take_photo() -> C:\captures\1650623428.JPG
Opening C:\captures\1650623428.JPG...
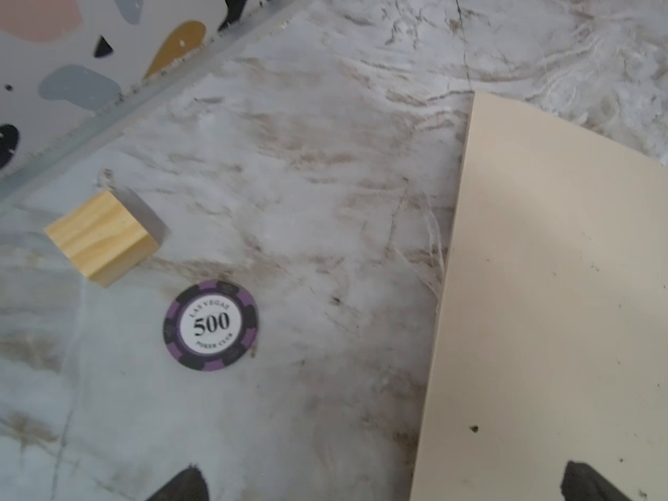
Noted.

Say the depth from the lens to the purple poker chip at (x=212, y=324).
17.7 cm from the camera.
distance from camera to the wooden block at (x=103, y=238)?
About 17.9 cm.
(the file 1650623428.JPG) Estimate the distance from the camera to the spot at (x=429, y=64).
That's 25.5 cm.
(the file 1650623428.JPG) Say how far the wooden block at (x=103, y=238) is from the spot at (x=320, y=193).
Straight line: 10.3 cm.
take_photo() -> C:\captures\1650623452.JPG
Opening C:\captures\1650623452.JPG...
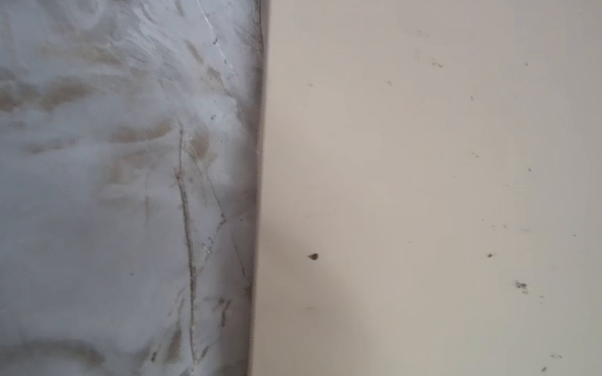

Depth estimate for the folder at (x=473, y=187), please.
Maybe 16.5 cm.
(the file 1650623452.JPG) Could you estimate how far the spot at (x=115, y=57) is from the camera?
About 14.1 cm.
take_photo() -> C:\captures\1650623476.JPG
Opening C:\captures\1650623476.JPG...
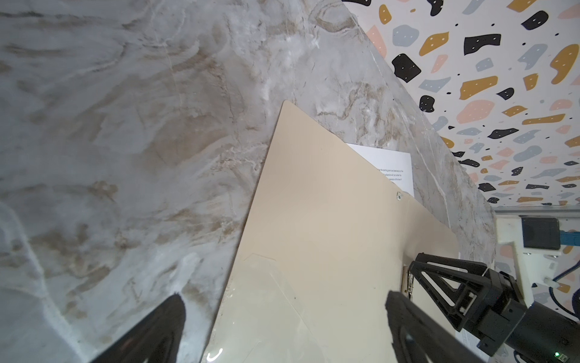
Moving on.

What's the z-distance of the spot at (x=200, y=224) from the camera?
The spot at (x=200, y=224) sits about 15.6 cm away.
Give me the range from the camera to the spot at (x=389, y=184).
31.1 cm, roughly.
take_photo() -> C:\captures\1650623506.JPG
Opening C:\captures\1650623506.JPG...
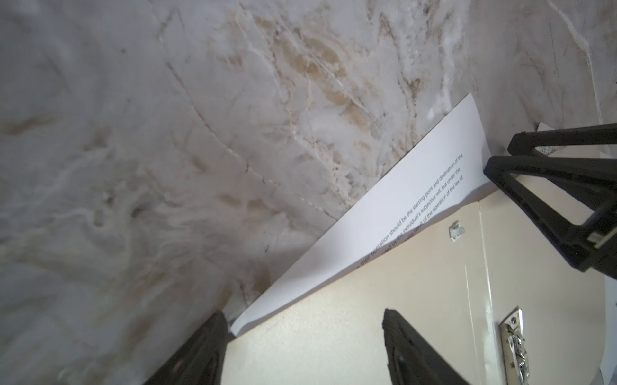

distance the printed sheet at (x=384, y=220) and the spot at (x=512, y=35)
roughly 18.6 cm
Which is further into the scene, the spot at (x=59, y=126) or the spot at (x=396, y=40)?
The spot at (x=396, y=40) lies farther out.
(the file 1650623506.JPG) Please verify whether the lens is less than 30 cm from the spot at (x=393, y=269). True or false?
True.
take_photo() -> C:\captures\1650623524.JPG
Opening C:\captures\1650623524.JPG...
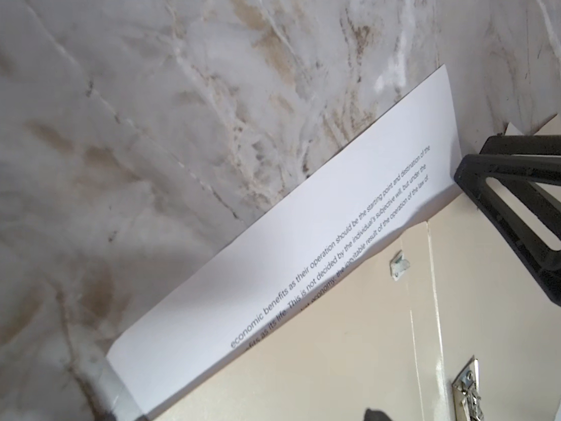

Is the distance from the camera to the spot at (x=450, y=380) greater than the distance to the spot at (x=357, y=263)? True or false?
True.
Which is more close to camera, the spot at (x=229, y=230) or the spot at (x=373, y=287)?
The spot at (x=229, y=230), it seems.
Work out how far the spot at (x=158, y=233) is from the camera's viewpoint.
Maybe 9.8 cm.
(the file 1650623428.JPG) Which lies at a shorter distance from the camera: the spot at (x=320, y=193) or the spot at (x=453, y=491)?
That's the spot at (x=453, y=491).
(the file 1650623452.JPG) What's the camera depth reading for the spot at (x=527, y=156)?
I'd estimate 18.1 cm.
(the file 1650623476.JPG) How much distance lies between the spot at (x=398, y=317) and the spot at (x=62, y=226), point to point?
Close to 17.8 cm.
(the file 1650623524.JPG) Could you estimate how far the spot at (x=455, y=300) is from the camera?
Looks like 22.4 cm.
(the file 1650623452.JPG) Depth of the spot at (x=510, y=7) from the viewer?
22.0 cm or so.
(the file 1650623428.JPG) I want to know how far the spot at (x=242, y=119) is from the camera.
The depth is 22.7 cm.
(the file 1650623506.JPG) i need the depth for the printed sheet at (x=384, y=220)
I'd say 13.1 cm.
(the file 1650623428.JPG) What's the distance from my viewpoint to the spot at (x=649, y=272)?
Approximately 18.9 cm.
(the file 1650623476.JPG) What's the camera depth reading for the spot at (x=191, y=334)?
Estimated at 14.7 cm.
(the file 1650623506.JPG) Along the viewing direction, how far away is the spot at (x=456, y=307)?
Roughly 16.2 cm.
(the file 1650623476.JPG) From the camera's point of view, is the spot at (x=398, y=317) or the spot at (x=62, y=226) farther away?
The spot at (x=62, y=226) lies farther out.
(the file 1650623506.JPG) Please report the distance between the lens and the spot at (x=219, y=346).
Somewhere near 8.8 cm.
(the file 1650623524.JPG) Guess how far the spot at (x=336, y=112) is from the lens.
14.8 cm, roughly.
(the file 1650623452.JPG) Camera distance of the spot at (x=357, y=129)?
It's about 16.5 cm away.
